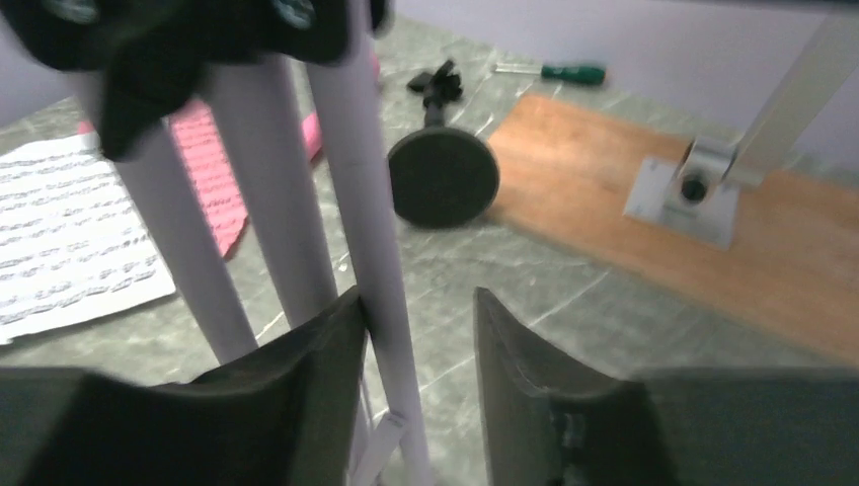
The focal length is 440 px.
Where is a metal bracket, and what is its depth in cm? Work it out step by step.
Position in the image: (684, 197)
Edges: (675, 231), (707, 139)
Apparent span = √((707 − 675)² + (231 − 139)²) = 97 px
True span ≈ 9.0 cm
Distance from the camera = focal length × true span / apparent span = 440 × 9.0 / 97 = 40.8 cm
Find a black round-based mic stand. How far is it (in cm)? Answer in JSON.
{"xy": [446, 177], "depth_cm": 40.1}
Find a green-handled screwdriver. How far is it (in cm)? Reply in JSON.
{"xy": [586, 75], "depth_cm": 59.9}
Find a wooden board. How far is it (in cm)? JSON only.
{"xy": [779, 282], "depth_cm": 39.1}
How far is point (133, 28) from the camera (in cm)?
7.3
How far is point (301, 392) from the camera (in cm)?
7.4
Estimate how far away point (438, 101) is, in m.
0.55
